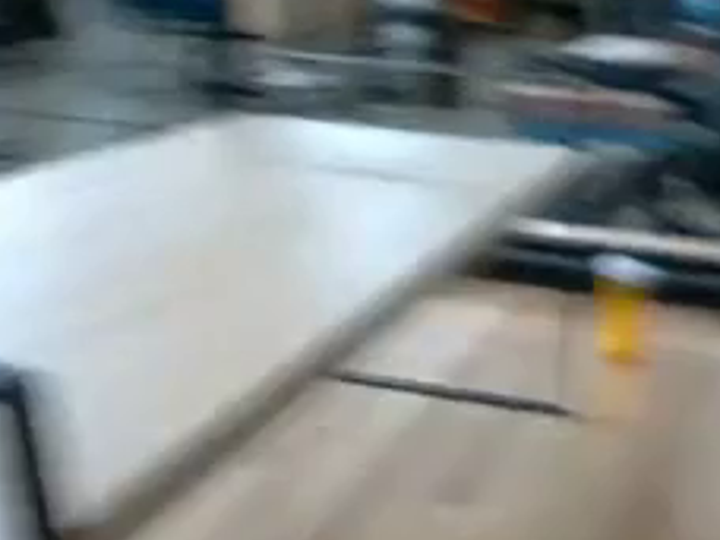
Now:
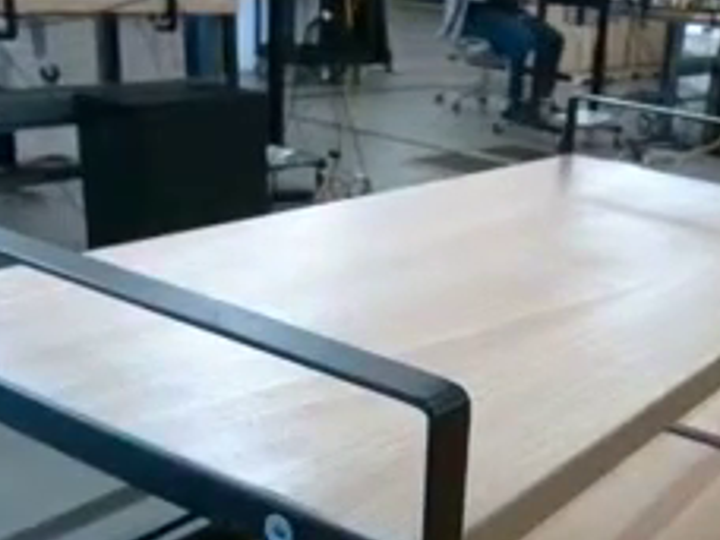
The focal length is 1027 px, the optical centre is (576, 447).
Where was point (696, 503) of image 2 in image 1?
[417, 456]
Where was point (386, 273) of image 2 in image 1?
[12, 261]
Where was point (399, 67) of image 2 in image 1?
[75, 41]
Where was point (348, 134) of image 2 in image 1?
[24, 119]
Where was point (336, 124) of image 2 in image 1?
[8, 110]
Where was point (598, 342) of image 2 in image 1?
[249, 306]
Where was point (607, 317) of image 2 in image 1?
[262, 279]
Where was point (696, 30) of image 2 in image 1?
out of view
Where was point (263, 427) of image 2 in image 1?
out of view
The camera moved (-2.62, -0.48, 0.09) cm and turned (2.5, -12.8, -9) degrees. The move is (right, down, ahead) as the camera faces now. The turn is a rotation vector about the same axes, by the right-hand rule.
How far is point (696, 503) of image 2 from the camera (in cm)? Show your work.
Same point in image 1: (417, 456)
Lens distortion: small
Without the rotation = (417, 456) rotated by (-2.5, 12.8, 9) degrees = (644, 494)
Parallax in x = 644 - 696 = -52 px
Pixels from centre = 644 - 576 = 68 px
Depth = (focal length × move right - pixels from centre × move ahead) / parallax = (1027 × (-2.62) - 68 × 0.09) / (-52) = (-2690.74 - 6.12) / (-52) = -2696.86 / (-52) = 51.9 cm
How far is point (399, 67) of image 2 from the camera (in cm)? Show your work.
Same point in image 1: (75, 41)
Lens distortion: small
Without the rotation = (75, 41) rotated by (-2.5, 12.8, 9) degrees = (398, 69)
Parallax in y = 69 - 67 = 2 px, too small to triangulate
Estimated depth ≈ 417.2 cm
